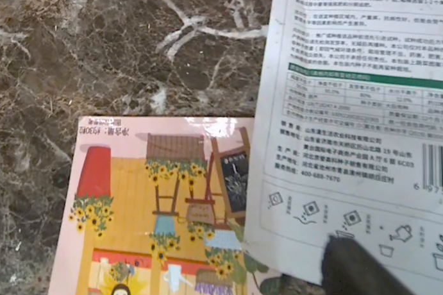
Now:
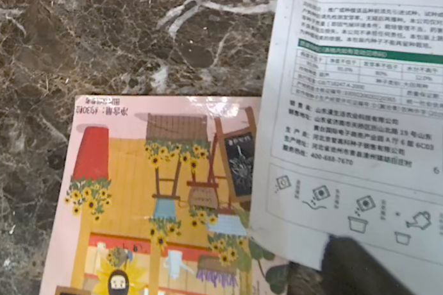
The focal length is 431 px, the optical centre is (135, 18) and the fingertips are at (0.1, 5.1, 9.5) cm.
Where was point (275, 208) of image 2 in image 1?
[268, 223]
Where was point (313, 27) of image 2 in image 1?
[302, 52]
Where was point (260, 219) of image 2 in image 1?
[254, 233]
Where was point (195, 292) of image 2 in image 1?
out of view
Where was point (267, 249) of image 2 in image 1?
[261, 262]
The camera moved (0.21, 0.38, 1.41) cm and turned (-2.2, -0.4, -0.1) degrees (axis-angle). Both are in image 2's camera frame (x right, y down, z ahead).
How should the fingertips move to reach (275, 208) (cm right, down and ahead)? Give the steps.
In image 1: (268, 223)
Lens distortion: small
Without the rotation = (268, 223) rotated by (2.2, 0.4, 0.1) degrees = (269, 204)
Parallax in x = 269 - 275 = -6 px, too small to triangulate
Estimated depth ~ 17.4 cm
Right of the camera ~ 5.7 cm
Down from the camera ~ 7.2 cm
From the fingertips = (right, down, depth) - fingertips = (5.7, 7.2, 17.4) - (0.1, 5.1, 9.5) = (5.6, 2.1, 7.9) cm
Between the fingers? no
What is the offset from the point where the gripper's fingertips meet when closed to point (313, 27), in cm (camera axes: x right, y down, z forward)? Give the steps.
In image 1: (302, 52)
Lens distortion: small
Without the rotation = (302, 52) rotated by (2.2, 0.4, 0.1) degrees = (305, 36)
Parallax in y = 36 - 27 = 9 px, too small to triangulate
Estimated depth ~ 20.4 cm
Right of the camera = (x - centre x) * depth / focal length = (313 - 135) * 20.4 / 431 = 8.4 cm
Down from the camera = (y - centre y) * depth / focal length = (27 - 18) * 20.4 / 431 = 0.4 cm
From the fingertips = (right, down, depth) - fingertips = (8.4, 0.4, 20.4) - (0.1, 5.1, 9.5) = (8.3, -4.7, 10.9) cm
Between the fingers? no
